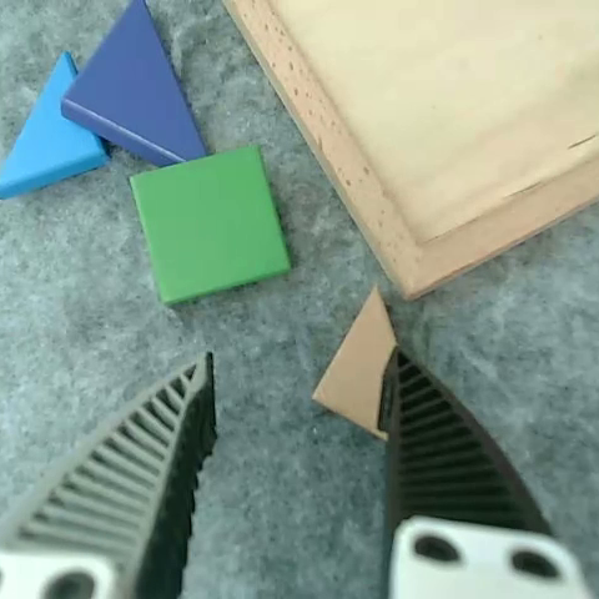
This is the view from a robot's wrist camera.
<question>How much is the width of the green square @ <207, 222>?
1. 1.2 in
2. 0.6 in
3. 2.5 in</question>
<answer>1.</answer>
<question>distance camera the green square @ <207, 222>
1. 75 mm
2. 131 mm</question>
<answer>2.</answer>
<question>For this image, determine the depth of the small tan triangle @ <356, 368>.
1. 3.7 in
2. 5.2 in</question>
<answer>2.</answer>
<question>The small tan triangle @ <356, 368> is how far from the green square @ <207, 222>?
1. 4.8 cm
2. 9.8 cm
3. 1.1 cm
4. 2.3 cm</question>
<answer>1.</answer>
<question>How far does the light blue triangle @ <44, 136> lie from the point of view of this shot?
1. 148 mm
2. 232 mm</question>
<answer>1.</answer>
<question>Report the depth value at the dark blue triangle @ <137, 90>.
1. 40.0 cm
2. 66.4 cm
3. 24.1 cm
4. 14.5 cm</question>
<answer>4.</answer>
